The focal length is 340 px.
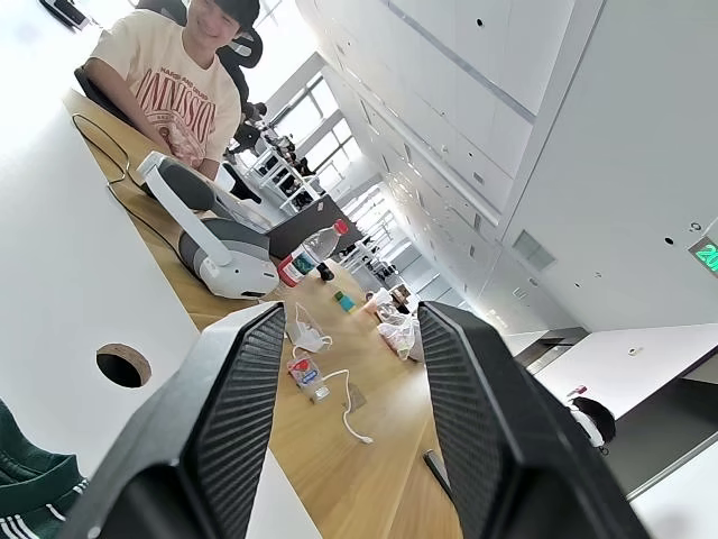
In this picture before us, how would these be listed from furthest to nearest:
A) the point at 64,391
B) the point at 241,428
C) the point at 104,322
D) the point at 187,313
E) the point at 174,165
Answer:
the point at 174,165, the point at 187,313, the point at 104,322, the point at 64,391, the point at 241,428

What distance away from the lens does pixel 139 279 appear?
0.410 m

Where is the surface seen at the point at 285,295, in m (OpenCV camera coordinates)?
(-0.173, 0.015, 0.820)

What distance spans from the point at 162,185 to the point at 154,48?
0.713 meters

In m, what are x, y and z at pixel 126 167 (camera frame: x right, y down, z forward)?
(-0.402, -0.213, 0.594)

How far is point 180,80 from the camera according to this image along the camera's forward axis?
3.227 feet

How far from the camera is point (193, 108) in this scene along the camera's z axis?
102.8cm

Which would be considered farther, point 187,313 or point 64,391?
point 187,313

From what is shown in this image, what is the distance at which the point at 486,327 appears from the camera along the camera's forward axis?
2.95 inches

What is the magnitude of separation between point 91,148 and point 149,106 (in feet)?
1.813

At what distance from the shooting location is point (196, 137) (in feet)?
3.506

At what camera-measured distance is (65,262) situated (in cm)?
33.5

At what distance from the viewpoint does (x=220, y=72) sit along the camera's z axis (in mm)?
1038

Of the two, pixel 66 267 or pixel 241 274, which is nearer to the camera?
pixel 66 267

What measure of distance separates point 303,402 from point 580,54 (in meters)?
2.181

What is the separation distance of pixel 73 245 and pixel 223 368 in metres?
0.407

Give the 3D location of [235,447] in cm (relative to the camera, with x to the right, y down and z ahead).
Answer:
(-2.4, 3.1, 6.8)

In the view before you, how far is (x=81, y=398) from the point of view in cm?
25.6

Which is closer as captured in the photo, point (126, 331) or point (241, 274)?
point (126, 331)

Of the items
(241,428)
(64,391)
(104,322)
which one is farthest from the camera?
(104,322)

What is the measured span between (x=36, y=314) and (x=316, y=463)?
1.110ft

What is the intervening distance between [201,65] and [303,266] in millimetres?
723

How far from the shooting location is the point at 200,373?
6.5 cm
